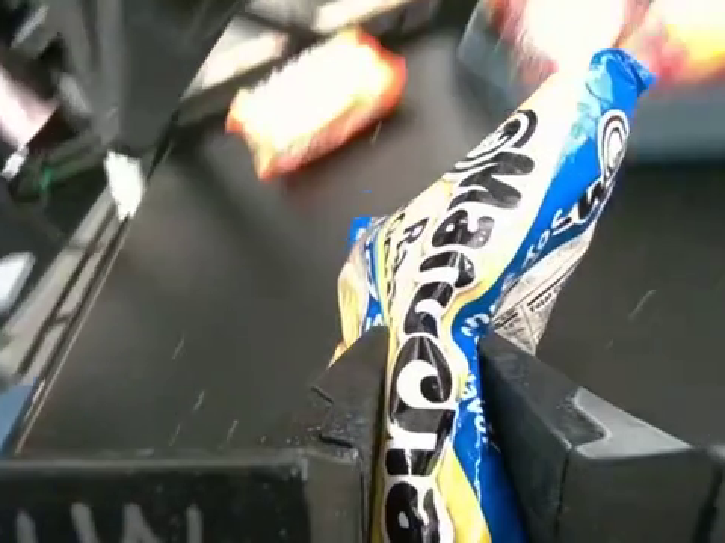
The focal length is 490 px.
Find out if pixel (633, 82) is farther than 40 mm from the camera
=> yes
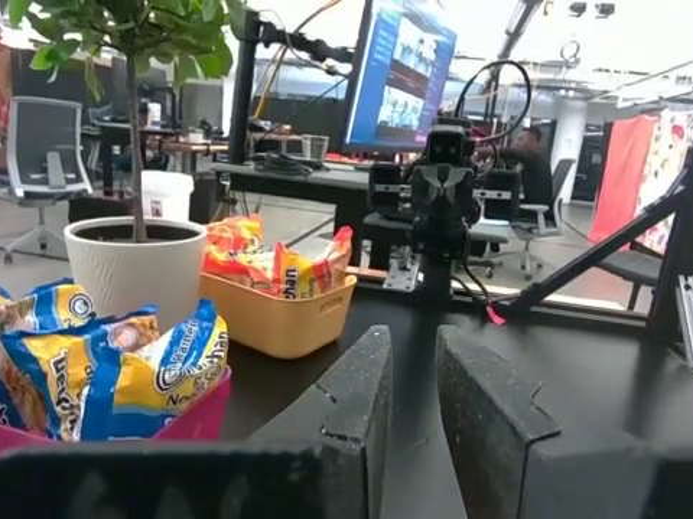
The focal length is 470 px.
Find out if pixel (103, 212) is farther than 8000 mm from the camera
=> no
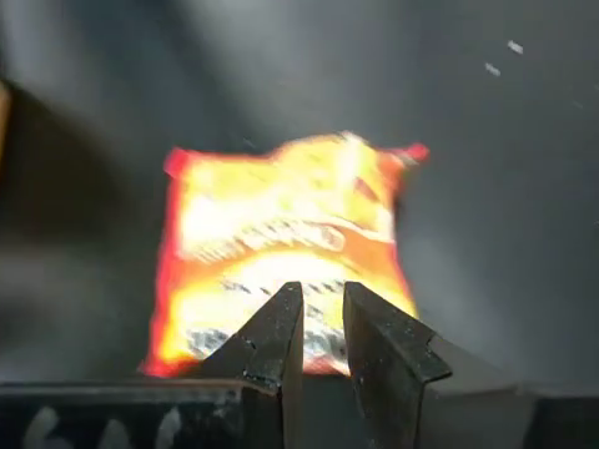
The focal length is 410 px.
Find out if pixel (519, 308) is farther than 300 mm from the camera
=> no
